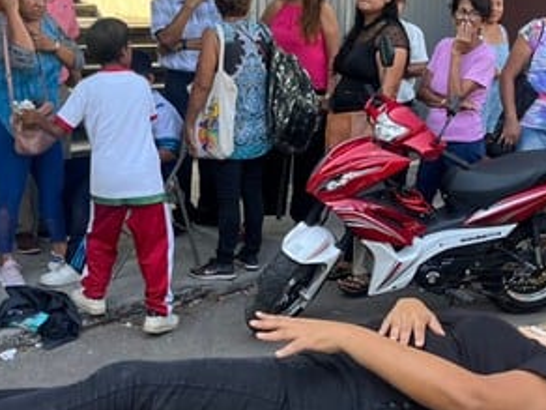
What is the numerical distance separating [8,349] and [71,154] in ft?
5.42

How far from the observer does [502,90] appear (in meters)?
5.85

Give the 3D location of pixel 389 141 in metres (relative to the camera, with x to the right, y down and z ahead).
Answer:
(0.60, -0.32, 4.72)

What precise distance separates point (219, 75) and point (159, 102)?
462mm

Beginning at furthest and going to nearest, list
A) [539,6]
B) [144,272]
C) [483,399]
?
[539,6] → [144,272] → [483,399]

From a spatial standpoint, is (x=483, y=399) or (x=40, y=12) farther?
(x=40, y=12)

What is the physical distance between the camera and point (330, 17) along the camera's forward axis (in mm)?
5948

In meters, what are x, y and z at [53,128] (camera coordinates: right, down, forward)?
(-1.09, -0.38, 4.58)

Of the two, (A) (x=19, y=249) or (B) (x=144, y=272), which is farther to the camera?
(A) (x=19, y=249)

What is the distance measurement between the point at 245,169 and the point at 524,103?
7.01ft

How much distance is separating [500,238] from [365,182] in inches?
34.4

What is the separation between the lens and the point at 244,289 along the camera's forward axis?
5.49m

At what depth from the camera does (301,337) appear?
2.17 m

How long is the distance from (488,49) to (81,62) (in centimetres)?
256

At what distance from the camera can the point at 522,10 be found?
9325mm

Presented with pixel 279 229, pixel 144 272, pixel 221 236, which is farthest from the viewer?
pixel 279 229

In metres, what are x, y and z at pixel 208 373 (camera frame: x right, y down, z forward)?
(-0.16, 0.41, 2.22)

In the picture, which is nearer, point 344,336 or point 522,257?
point 344,336

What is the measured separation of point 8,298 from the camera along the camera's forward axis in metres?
4.72

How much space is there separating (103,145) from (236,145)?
105 centimetres

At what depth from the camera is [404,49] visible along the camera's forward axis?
5405 millimetres

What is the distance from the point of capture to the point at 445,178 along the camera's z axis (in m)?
5.09

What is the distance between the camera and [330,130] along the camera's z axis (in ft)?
18.8
